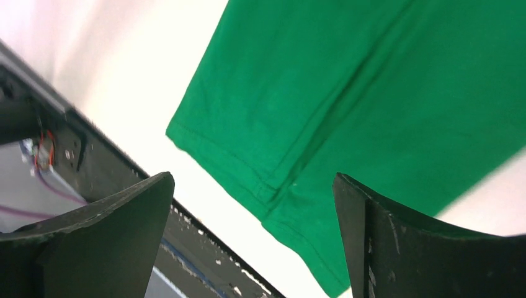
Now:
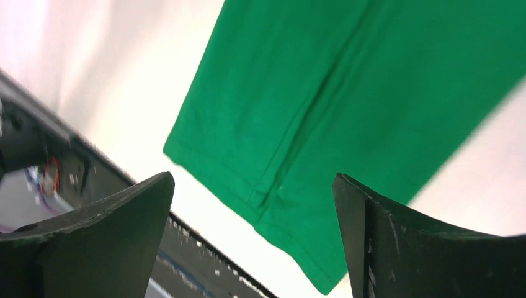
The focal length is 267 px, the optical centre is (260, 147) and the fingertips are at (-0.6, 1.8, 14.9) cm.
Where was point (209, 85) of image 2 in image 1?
[221, 65]
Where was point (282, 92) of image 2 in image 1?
[306, 78]
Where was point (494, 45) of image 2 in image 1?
out of view
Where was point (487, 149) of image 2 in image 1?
out of view
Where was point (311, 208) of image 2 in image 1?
[326, 208]
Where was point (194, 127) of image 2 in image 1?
[202, 110]
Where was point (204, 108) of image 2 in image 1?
[214, 90]
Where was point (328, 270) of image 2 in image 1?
[338, 272]
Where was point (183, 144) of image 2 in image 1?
[189, 128]
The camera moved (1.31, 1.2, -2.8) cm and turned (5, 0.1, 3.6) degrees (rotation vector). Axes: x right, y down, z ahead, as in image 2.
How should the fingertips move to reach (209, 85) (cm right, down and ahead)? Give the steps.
Match in image 1: (221, 65)
Lens distortion: small
Without the rotation = (221, 65) rotated by (-5, -0.1, -3.6) degrees = (217, 92)
Shift in x = 217 - 209 = 8 px, too small to triangulate
Depth ≈ 27.3 cm
Right of the camera = (x - centre x) · depth / focal length = (209 - 260) · 27.3 / 267 = -5.2 cm
Down from the camera = (y - centre y) · depth / focal length = (85 - 147) · 27.3 / 267 = -6.3 cm
From the fingertips = (right, down, depth) - fingertips = (-5.2, -6.3, 27.3) - (-0.6, 1.8, 14.9) = (-4.6, -8.1, 12.4) cm
If I closed now, would that point be between the fingertips? no
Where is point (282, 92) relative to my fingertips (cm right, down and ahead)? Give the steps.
Match in image 1: (306, 78)
Lens distortion: small
Without the rotation = (306, 78) rotated by (-5, -0.1, -3.6) degrees = (301, 100)
Shift in x = 301 - 282 = 19 px
Pixels from centre = 301 - 260 = 41 px
Depth = (focal length · move right - pixels from centre · move ahead) / shift = (267 · 1.31 - 41 · (-2.8)) / 19 = (349.77 - (-114.8)) / 19 = 464.57 / 19 = 24.5 cm
Right of the camera = (x - centre x) · depth / focal length = (282 - 260) · 24.5 / 267 = 2.0 cm
Down from the camera = (y - centre y) · depth / focal length = (92 - 147) · 24.5 / 267 = -5.0 cm
From the fingertips = (right, down, depth) - fingertips = (2.0, -5.0, 24.5) - (-0.6, 1.8, 14.9) = (2.6, -6.8, 9.6) cm
If I closed now, would that point be between the fingertips? no
